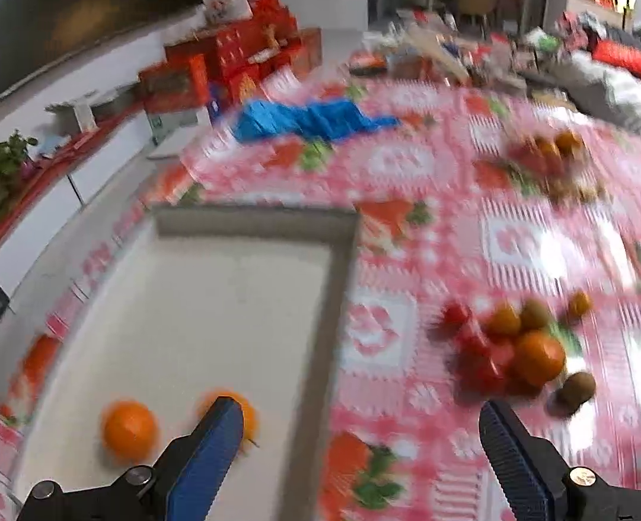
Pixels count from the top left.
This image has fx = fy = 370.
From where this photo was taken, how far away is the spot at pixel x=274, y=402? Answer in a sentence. From the look of it, the spot at pixel x=274, y=402 is 22.0 centimetres from the camera.
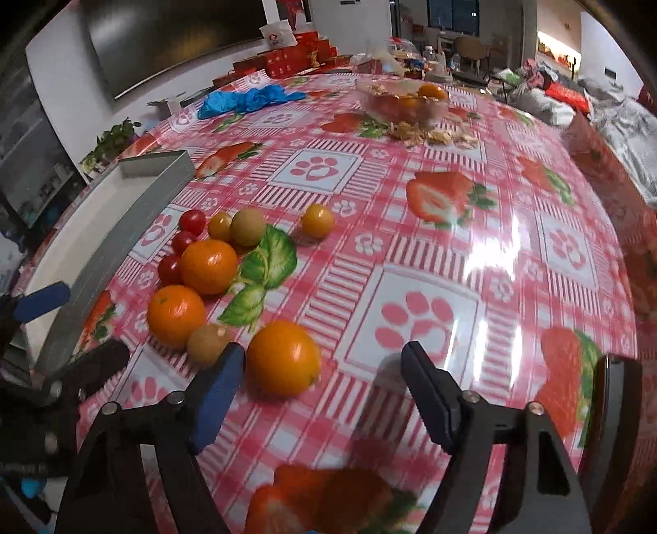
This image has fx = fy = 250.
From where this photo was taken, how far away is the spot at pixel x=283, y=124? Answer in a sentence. From the look of it, the spot at pixel x=283, y=124 is 30.7 centimetres from the camera.
